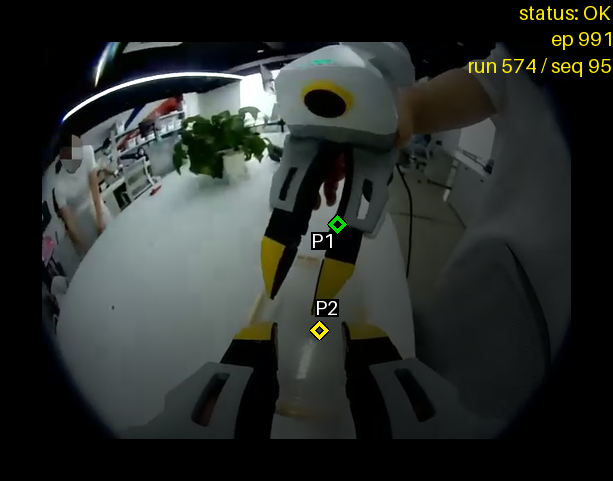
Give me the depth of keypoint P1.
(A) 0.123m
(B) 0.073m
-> A
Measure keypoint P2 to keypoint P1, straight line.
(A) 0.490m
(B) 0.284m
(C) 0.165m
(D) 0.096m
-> C
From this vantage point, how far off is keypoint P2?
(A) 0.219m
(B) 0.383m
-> A
